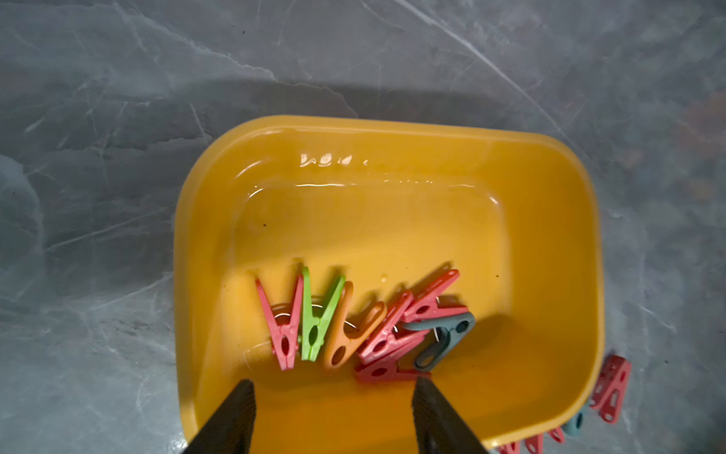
(1) how far between the red peg @ (282, 328) and the clothespins @ (365, 328)
Reply in plain English.
Solution: Just about 2.2 inches.
(2) From this vantage point, how far off is the point at (506, 231)? Reply in plain English.
Solution: Roughly 9.4 inches from the viewpoint.
(3) Taking depth into account, what's the distance between the green peg @ (319, 319) and the yellow storage box @ (387, 153)? Reply in plain English.
Solution: About 4.2 inches apart.
(4) Estimate the camera's range to the point at (488, 389). Reply in plain English.
Solution: About 7.6 inches from the camera.
(5) Looking at this photo, what's the depth of the grey-blue peg @ (443, 333)? Reply in plain English.
Solution: It's about 8.4 inches away.
(6) At what distance from the camera does the yellow storage box @ (387, 153) appear? Reply in plain English.
Solution: Maybe 6.8 inches.
